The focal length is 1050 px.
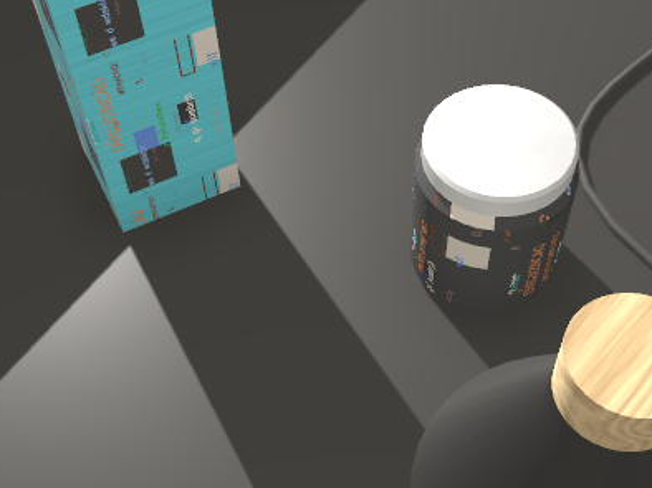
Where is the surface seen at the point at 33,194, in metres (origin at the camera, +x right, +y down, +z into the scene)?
(-0.180, -0.030, 0.647)

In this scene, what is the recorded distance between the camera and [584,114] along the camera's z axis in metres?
0.664

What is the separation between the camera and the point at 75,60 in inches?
20.24

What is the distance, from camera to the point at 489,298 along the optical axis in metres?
0.571

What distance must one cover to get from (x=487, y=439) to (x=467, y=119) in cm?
30.3

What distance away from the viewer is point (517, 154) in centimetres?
52.2

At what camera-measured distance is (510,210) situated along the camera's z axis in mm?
513

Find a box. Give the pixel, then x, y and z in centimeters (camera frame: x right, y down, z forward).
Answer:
(131,42), at (-9.6, -9.9, 52.2)

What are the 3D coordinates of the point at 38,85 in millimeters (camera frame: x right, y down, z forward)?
(-190, -105, 700)

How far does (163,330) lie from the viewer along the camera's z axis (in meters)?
0.587

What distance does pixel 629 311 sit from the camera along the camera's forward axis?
0.732 ft

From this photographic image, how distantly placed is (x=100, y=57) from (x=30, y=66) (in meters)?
0.212

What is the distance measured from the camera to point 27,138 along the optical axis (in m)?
0.674

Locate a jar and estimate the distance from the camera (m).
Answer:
[492, 196], 0.508 m
